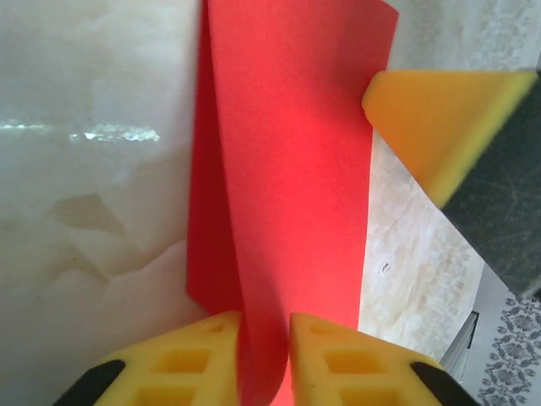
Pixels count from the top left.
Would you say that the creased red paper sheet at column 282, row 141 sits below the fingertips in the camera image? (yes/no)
No
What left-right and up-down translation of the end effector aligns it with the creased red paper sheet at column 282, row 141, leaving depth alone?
0.4 cm to the right, then 4.4 cm up
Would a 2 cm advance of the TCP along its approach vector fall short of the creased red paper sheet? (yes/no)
Yes
